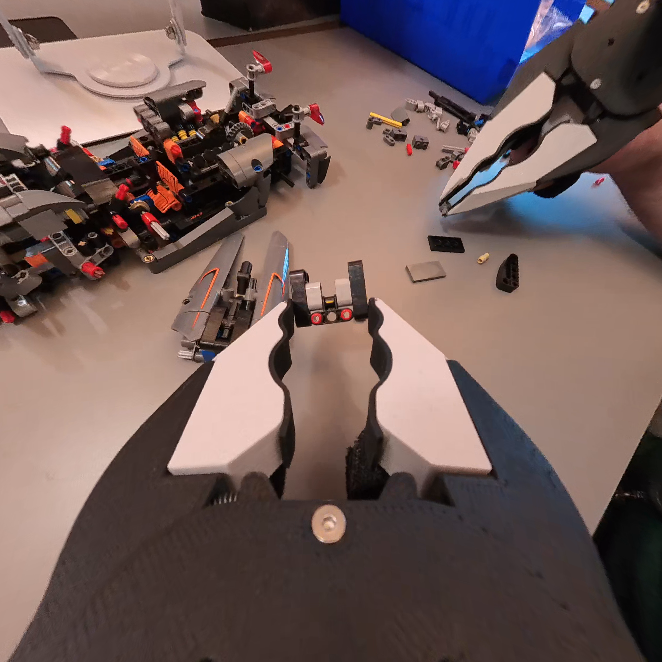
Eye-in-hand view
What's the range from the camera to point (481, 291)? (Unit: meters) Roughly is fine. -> 0.24 m
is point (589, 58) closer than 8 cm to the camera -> no
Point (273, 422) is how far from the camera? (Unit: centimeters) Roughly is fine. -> 7 cm
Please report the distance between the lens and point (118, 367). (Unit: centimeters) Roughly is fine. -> 17 cm
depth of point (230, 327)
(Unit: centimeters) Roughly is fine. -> 17 cm
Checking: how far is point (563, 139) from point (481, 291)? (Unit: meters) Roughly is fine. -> 0.12 m
